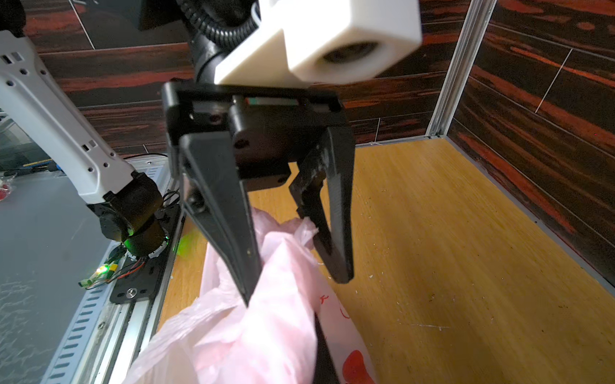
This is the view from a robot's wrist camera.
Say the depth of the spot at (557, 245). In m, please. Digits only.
0.461
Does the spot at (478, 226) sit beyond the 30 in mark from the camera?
no
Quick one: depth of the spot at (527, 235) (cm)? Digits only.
47.5
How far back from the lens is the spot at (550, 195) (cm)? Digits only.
49.1
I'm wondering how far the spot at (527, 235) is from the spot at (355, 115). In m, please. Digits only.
0.466
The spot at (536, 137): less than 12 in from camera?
no
